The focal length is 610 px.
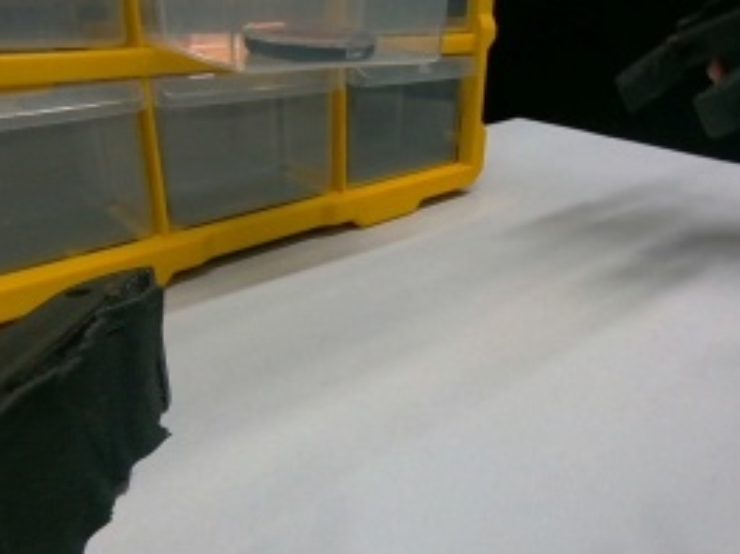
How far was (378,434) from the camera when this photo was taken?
0.229 meters

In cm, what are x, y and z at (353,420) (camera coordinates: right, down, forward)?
(-0.6, 5.5, 23.6)

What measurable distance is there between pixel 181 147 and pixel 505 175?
0.301m

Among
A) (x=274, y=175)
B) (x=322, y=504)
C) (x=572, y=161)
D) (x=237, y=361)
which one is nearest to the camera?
(x=322, y=504)

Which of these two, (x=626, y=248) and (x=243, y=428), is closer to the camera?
(x=243, y=428)

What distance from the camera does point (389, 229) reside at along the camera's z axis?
16.37 inches

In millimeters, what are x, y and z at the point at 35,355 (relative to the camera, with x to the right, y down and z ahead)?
(-38, 9, 73)

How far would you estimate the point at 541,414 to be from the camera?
0.239 metres

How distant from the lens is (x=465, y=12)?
430 millimetres

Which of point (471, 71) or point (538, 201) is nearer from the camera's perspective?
point (471, 71)

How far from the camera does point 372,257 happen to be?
374 millimetres

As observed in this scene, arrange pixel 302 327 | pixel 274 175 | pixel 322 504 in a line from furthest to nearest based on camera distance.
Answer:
pixel 274 175 > pixel 302 327 > pixel 322 504

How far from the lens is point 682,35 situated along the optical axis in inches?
13.98

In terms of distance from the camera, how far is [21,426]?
0.221 ft

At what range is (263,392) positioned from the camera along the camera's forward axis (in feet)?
0.829

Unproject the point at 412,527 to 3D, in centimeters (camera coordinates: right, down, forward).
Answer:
(1.3, 7.8, 19.0)

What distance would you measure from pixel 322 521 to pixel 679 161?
544mm

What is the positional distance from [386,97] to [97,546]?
0.309m

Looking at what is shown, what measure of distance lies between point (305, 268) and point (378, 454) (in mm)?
158

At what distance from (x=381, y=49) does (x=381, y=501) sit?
7.93 inches

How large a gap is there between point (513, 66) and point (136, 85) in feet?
2.209

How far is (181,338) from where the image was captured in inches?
11.39
